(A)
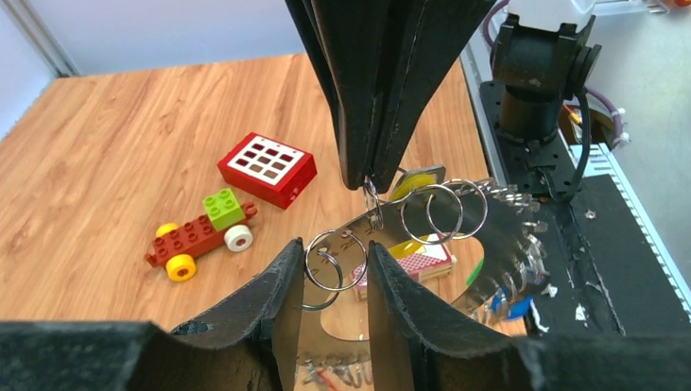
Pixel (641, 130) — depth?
467 mm.
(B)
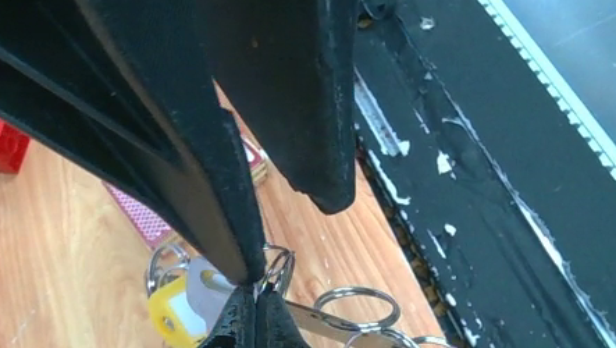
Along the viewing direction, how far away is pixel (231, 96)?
150 mm.
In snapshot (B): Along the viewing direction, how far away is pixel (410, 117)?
401 mm.
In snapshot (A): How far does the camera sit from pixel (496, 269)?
162 mm.
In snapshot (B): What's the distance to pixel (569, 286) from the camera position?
334 mm.
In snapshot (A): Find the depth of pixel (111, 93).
675 mm.
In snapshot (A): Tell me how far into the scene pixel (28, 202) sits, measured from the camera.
522 mm.
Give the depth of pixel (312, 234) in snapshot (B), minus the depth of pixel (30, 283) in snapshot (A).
-63 mm.
